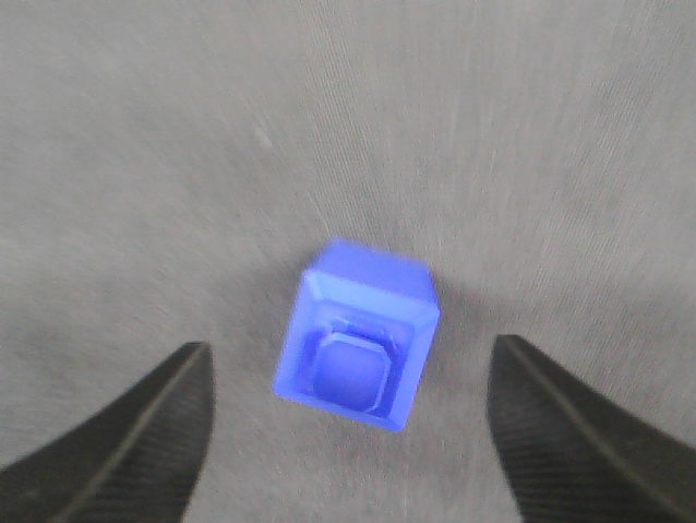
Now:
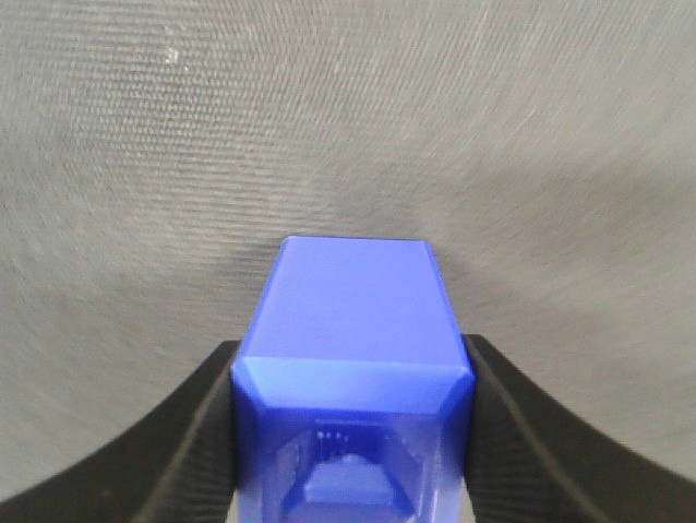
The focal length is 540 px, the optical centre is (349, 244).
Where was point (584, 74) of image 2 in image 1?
[546, 90]
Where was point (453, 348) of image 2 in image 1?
moved
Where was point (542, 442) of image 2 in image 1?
on the gripper
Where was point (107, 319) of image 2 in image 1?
[215, 316]
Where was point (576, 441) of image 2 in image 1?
on the gripper
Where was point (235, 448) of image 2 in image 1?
on the gripper
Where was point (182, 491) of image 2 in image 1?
on the gripper
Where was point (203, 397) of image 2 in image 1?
on the gripper
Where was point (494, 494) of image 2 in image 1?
on the gripper
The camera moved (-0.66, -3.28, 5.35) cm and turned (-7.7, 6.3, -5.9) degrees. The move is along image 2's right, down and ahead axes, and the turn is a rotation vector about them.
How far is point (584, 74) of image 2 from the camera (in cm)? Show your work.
In image 1: (546, 90)
Lens distortion: small
Corrected for the turn = (546, 90) rotated by (7.7, -6.3, 5.9) degrees = (507, 34)
Parallax in x = 507 − 584 = -77 px
Pixels from centre = 507 − 349 = 158 px
Depth = (focal length × move right − pixels from centre × move ahead) / parallax = (540 × (-0.66) − 158 × 5.35) / (-77) = (-356.4 − 845.3) / (-77) = -1201.7 / (-77) = 15.6 cm
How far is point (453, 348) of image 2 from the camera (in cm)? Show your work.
In image 1: it moved, so can't triangulate
Depth ≈ 10.7 cm
